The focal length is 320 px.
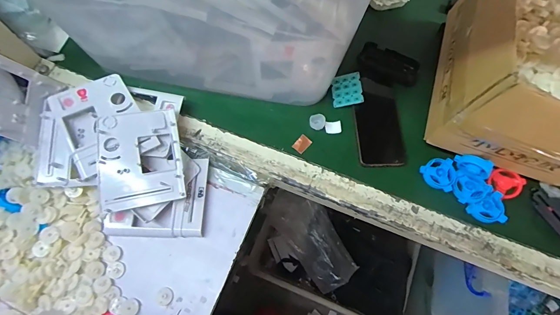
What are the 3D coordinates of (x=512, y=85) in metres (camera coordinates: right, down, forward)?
(0.250, -0.078, 0.340)

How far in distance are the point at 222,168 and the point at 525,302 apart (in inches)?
30.47

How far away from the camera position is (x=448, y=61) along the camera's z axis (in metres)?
0.517

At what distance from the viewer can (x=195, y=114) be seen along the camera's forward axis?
527 millimetres

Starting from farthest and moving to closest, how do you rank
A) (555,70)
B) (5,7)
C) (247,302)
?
1. (247,302)
2. (5,7)
3. (555,70)

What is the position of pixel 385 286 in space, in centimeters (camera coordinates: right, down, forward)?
(24.9, 30.3, 74.4)

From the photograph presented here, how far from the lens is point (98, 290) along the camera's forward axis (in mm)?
436

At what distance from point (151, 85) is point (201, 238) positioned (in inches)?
10.74

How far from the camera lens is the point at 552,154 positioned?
0.424m

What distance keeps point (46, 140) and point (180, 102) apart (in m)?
0.206

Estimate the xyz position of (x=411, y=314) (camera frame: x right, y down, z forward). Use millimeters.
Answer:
(430, 514, 1036)

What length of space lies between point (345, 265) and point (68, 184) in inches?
25.57

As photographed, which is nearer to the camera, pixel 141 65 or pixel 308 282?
pixel 141 65

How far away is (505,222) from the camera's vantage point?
18.96 inches

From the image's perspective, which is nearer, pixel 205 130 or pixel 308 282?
pixel 205 130

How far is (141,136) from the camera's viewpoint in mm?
469

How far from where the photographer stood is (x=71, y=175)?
460mm

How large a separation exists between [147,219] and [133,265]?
69 millimetres

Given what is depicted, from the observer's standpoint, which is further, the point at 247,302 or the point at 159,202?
the point at 247,302

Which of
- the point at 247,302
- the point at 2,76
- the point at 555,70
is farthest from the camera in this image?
the point at 247,302

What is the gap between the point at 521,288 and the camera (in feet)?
2.353

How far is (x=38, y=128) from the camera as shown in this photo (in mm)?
479

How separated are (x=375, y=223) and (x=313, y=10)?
32.2 centimetres
